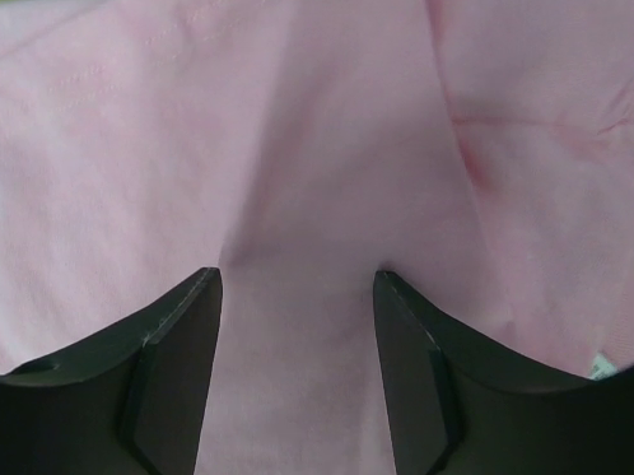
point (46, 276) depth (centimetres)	18.2
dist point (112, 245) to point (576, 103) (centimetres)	15.2
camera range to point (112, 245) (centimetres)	17.3
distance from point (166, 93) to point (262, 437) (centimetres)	11.9
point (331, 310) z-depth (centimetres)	15.8
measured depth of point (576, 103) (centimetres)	13.4
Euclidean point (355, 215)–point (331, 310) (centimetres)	3.1
